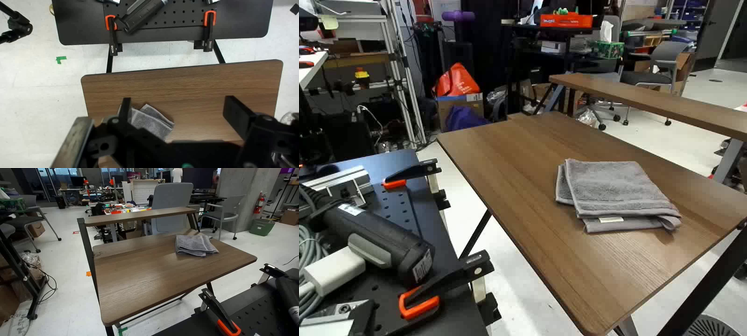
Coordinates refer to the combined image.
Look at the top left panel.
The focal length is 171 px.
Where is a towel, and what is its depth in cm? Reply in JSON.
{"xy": [149, 122], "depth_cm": 58.5}
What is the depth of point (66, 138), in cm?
9.5
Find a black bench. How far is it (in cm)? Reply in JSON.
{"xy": [86, 30], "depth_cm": 49.7}
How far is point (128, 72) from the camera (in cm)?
54.6
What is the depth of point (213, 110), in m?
0.580
